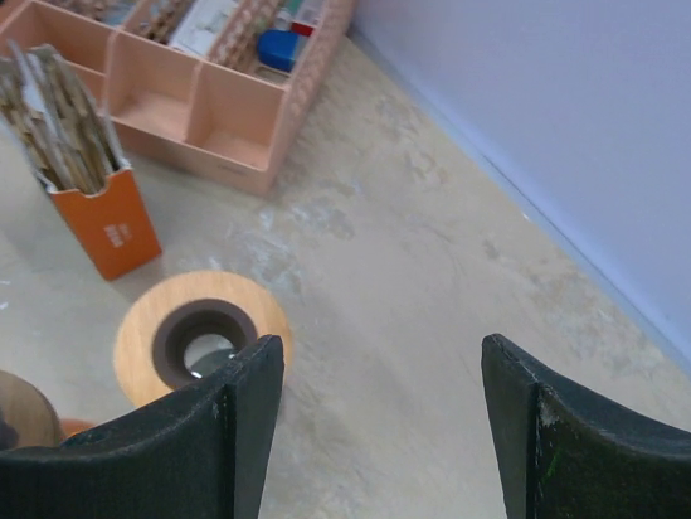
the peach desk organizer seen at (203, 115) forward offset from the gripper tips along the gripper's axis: 36cm
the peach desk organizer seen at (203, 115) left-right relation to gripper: left
